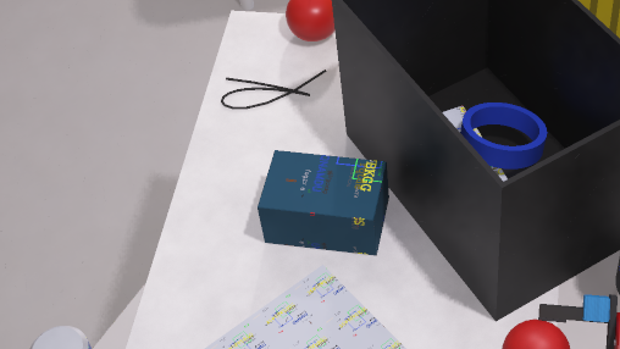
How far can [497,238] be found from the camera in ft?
3.493

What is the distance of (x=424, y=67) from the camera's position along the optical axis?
4.351 ft

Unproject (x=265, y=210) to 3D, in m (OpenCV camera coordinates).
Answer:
(-0.046, 0.037, 1.213)

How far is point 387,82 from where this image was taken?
1142mm

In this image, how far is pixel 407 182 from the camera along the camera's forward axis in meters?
1.227

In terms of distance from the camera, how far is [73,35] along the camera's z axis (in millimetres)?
2485

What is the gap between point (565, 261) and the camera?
1162mm

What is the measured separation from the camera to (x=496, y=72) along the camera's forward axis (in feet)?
4.504

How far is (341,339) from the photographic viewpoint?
1141mm

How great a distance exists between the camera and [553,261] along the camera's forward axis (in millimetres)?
1148

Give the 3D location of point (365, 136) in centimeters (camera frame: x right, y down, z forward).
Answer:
(6.1, -4.2, 128.4)

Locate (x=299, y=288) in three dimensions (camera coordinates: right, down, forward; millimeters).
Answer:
(-10, 115, 1183)
